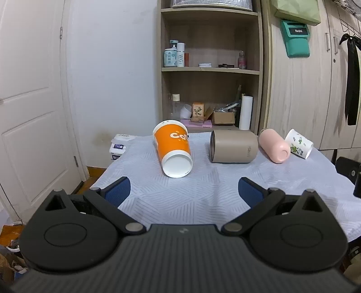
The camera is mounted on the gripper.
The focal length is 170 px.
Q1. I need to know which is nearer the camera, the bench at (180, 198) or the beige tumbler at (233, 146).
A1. The bench.

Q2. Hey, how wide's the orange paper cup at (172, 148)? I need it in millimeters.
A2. 68 millimeters.

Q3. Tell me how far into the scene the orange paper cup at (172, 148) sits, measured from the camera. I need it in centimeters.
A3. 32.1 centimeters.

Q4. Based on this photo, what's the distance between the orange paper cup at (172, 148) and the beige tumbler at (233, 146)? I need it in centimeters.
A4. 12.8 centimeters.

